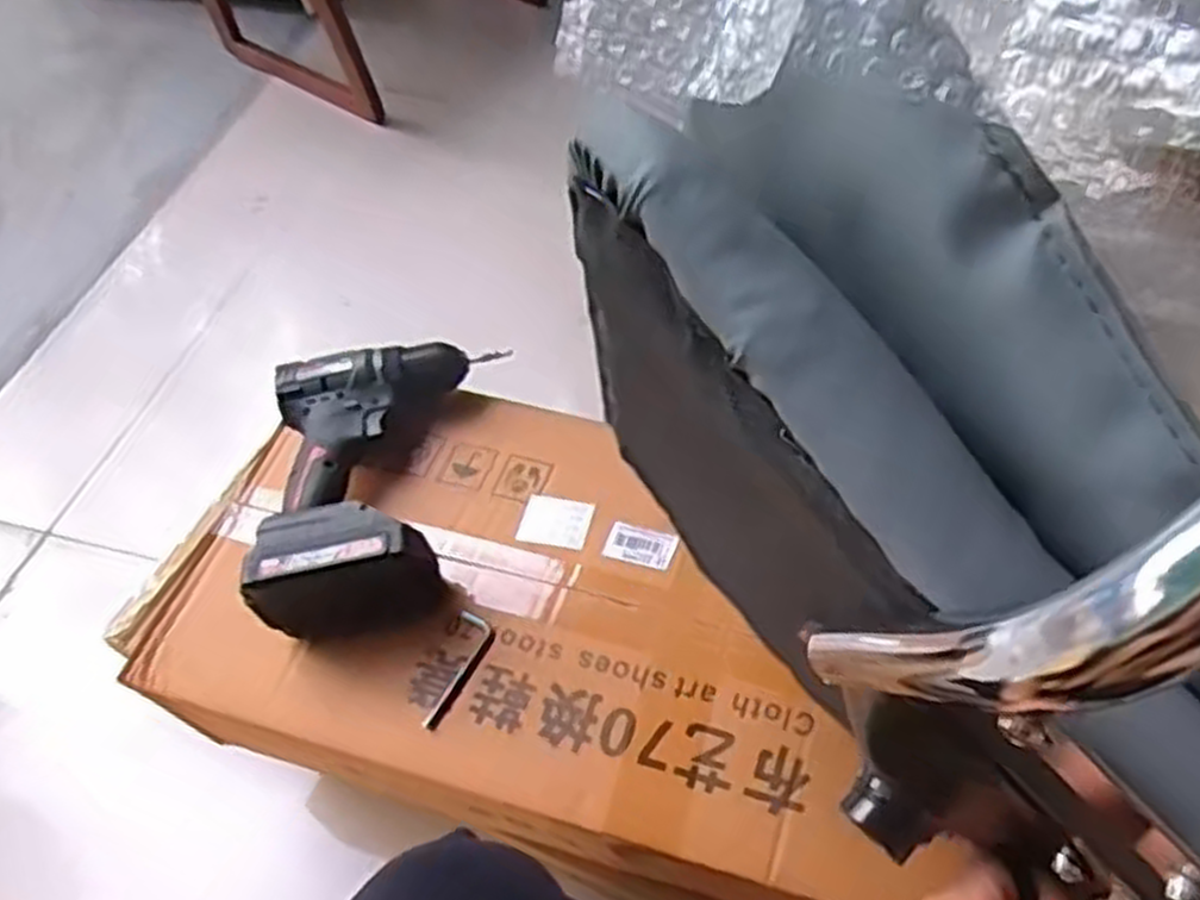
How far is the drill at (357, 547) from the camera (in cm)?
68.3
